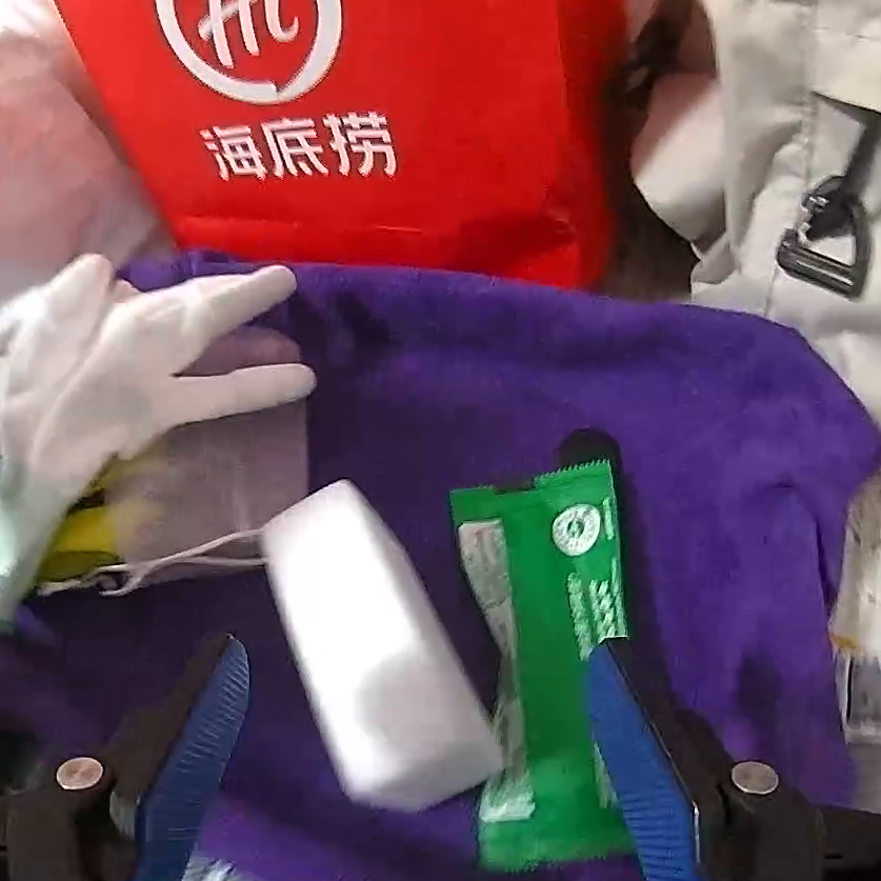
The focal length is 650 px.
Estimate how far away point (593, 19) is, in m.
0.18
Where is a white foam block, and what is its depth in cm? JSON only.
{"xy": [401, 717], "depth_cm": 13.3}
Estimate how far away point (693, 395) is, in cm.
21.2
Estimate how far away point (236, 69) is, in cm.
20.9
